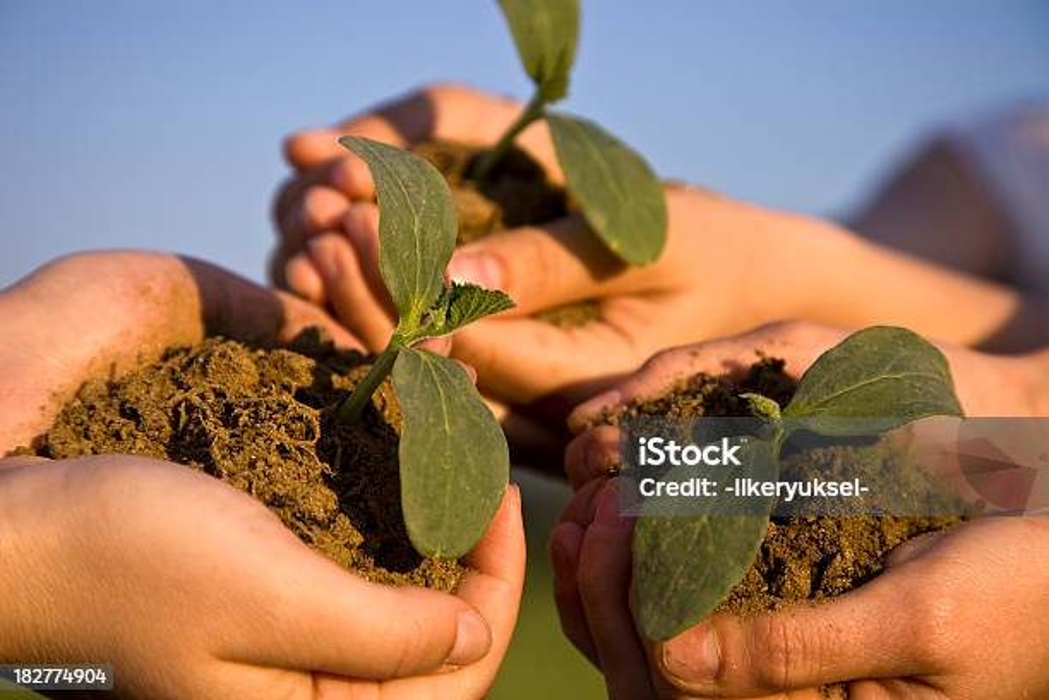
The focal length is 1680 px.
The estimated depth of the clump of soil seen at column 266, row 443 from the camera is 16.4 in.
The depth of the young sprout seen at column 429, row 380 is 16.0 in.
Measured in 3D, the distance from the clump of soil seen at column 266, row 443 to the young sprout seen at column 429, row 380 is 1.8 in.
From the viewpoint of this photo, point column 427, row 493 is 15.4 in away.
